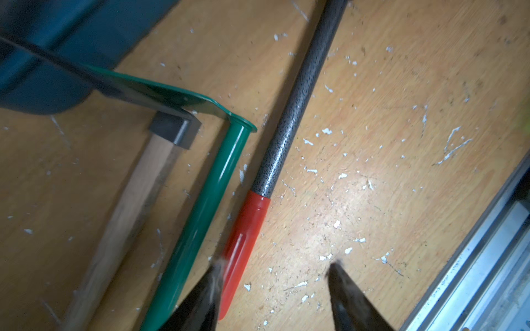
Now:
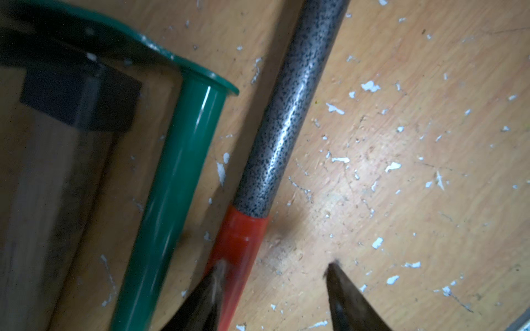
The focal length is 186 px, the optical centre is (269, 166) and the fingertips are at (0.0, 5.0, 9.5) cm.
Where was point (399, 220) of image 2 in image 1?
[349, 209]
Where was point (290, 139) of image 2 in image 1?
[283, 154]
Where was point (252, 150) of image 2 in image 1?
[263, 159]
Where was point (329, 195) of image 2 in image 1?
[306, 191]
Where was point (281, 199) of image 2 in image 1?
[277, 193]
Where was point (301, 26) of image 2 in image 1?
[290, 100]
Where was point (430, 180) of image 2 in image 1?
[365, 185]
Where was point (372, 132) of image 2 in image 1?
[329, 155]
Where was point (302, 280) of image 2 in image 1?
[289, 250]
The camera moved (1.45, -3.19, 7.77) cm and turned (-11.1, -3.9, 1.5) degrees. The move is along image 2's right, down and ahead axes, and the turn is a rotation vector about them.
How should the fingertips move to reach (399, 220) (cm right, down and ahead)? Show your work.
Same point in image 1: (349, 209)
Lens distortion: small
Corrected for the turn = (349, 209) rotated by (11.1, 3.9, -1.5) degrees = (363, 171)
Shift in y = 171 - 220 = -49 px
Pixels from centre = 171 - 166 = 5 px
Depth = (focal length × move down - pixels from centre × move ahead) / shift = (186 × (-3.19) - 5 × 7.77) / (-49) = (-593.34 - 38.85) / (-49) = -632.19 / (-49) = 12.9 cm
Right of the camera ≈ 9.0 cm
Down from the camera ≈ 3.5 cm
Offset = (right, down, depth) - fingertips = (9.0, 3.5, 12.9) - (0.0, 5.0, 9.5) = (9.0, -1.5, 3.4) cm
Between the fingers? no
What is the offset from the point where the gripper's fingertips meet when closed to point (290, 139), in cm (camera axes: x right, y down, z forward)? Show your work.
Same point in image 1: (283, 154)
Lens distortion: small
Corrected for the turn = (283, 154) rotated by (11.1, 3.9, -1.5) degrees = (296, 116)
Shift in y = 116 - 139 = -23 px
Pixels from centre = 116 - 166 = -50 px
Depth = (focal length × move down - pixels from centre × move ahead) / shift = (186 × (-3.19) - (-50) × 7.77) / (-23) = (-593.34 - (-388.5)) / (-23) = -204.84 / (-23) = 8.9 cm
Right of the camera = (x - centre x) × depth / focal length = (290 - 269) × 8.9 / 186 = 1.0 cm
Down from the camera = (y - centre y) × depth / focal length = (139 - 166) × 8.9 / 186 = -1.3 cm
Offset = (right, down, depth) - fingertips = (1.0, -1.3, 8.9) - (0.0, 5.0, 9.5) = (1.0, -6.3, -0.6) cm
Between the fingers? no
